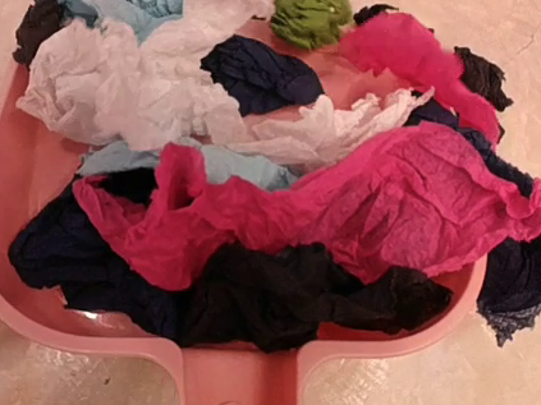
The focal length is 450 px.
How far from the camera would you say the surface at (87,208) is (mm)? A rough figure will do.
=> 100 millimetres
Going by depth from the camera, is the surface at (522,272) the nearer one relative to the surface at (326,371)?
=> yes
How far is the surface at (189,93) from me, looking through this camera (mm)? A rough figure will do.
=> 114 millimetres
Tell me if the surface at (210,349) is nearer to the camera than 210 millimetres.
=> yes
What's the depth to the surface at (363,171) (mm)? A rough figure will do.
=> 105 millimetres
Say the depth of the surface at (449,233). Use mm. A rough figure will do.
=> 101 millimetres
